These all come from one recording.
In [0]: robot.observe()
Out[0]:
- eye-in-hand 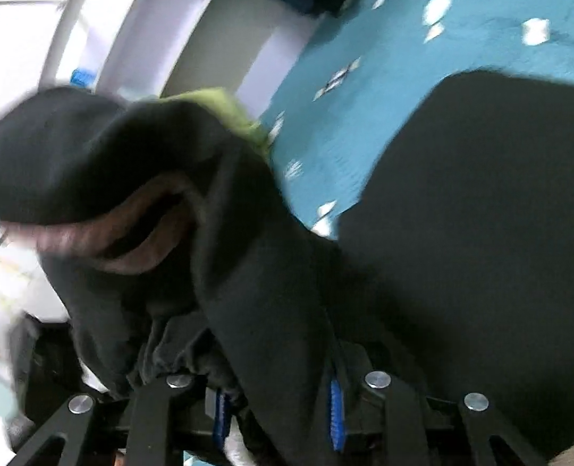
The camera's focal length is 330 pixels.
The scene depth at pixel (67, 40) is 36in.
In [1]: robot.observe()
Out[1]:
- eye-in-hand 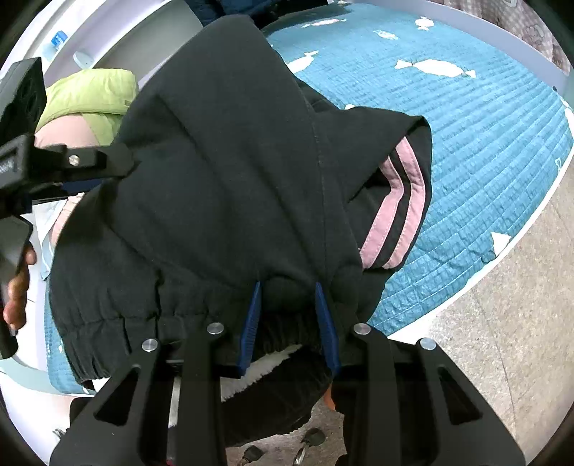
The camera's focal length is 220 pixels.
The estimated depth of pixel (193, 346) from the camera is 3in.
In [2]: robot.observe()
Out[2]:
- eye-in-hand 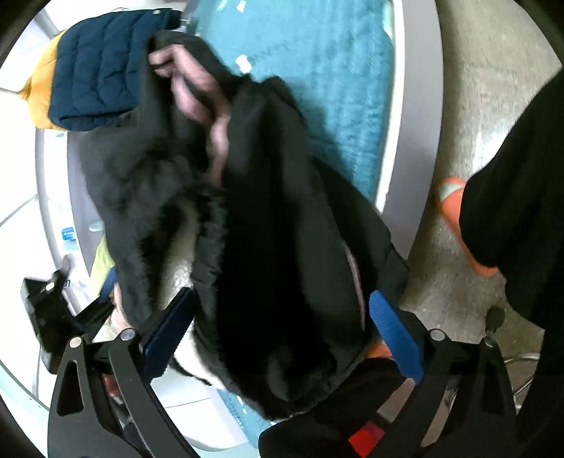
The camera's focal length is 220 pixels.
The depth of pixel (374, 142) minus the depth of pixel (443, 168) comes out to -12in.
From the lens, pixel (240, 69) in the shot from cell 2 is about 13in away.
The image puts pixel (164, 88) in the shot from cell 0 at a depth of 44in.
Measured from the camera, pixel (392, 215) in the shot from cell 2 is 9in away.
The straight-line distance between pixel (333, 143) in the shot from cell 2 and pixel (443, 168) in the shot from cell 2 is 21in.
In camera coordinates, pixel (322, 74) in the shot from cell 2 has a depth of 8in.
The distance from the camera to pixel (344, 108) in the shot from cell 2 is 8in.
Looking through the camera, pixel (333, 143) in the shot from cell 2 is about 8in away.
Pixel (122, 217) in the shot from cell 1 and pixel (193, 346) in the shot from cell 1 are 5in apart.
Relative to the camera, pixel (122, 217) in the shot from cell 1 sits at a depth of 5in.
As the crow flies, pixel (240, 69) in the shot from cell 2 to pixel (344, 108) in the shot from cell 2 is 11in.
